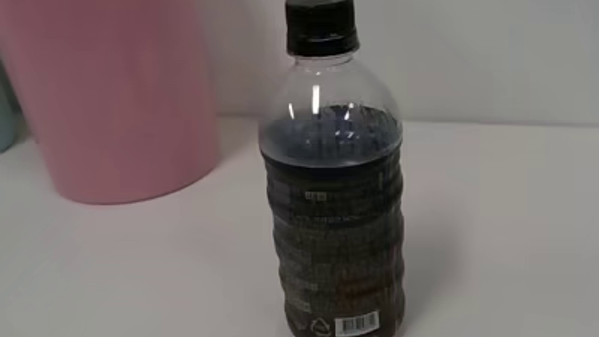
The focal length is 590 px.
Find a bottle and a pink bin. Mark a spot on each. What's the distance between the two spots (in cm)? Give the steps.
Bottle: at (334, 187), depth ≈ 26.4 cm
Pink bin: at (113, 36), depth ≈ 41.3 cm
Gap across the image ≈ 19.8 cm
Depth gap = 41.3 - 26.4 = 14.9 cm
Total distance = √(gap across the image² + depth gap²) = √(19.8² + 14.9²) = 24.8 cm
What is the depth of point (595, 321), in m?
0.337
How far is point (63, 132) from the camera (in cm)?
44.5
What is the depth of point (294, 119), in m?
0.262
